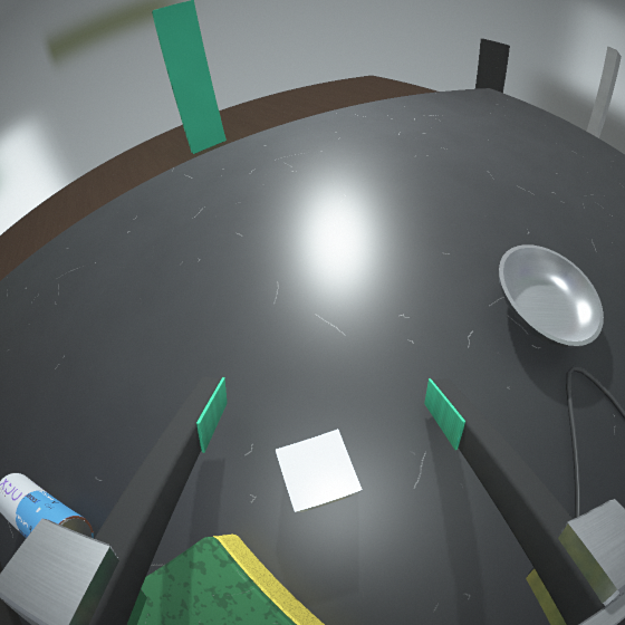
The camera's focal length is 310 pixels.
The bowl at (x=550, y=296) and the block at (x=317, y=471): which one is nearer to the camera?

The block.

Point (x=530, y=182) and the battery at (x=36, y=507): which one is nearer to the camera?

The battery at (x=36, y=507).

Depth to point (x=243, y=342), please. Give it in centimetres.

17.9 centimetres.

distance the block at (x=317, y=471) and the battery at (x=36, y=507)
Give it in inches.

5.9 inches.

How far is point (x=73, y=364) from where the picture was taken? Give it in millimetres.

178 millimetres.

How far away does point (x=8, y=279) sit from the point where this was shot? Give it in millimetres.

262 millimetres.

